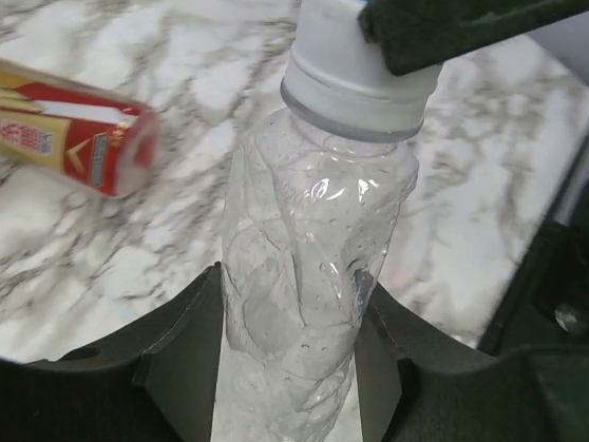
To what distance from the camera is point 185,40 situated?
15.98 inches

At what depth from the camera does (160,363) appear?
3.04 inches

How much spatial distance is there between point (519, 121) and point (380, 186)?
0.488m

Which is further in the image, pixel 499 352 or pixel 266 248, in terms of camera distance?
pixel 499 352

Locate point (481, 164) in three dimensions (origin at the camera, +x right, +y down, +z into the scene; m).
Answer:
(0.209, -0.064, 0.454)

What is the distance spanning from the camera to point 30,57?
35.5 centimetres

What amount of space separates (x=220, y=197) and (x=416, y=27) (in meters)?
0.297

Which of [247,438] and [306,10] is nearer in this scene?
[306,10]

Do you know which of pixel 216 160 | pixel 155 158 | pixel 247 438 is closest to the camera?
pixel 247 438

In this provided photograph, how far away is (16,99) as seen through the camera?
0.267 metres

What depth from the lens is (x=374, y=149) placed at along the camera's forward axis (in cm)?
9.7

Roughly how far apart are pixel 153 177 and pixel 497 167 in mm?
365

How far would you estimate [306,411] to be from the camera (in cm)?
13.3

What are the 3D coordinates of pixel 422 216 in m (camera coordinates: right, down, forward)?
(0.127, -0.004, 0.405)

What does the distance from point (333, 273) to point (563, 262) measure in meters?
0.417

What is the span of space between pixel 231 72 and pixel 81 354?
0.373 m

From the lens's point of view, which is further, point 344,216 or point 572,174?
point 572,174

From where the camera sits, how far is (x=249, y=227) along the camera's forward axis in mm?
114

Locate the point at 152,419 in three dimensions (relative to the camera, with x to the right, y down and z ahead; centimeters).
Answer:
(-2.5, 3.5, 7.4)

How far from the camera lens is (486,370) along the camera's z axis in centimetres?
4.0

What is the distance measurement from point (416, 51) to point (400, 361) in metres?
0.055

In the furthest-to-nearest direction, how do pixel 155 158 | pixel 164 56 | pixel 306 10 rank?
pixel 164 56
pixel 155 158
pixel 306 10

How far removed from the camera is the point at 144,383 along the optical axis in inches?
2.72
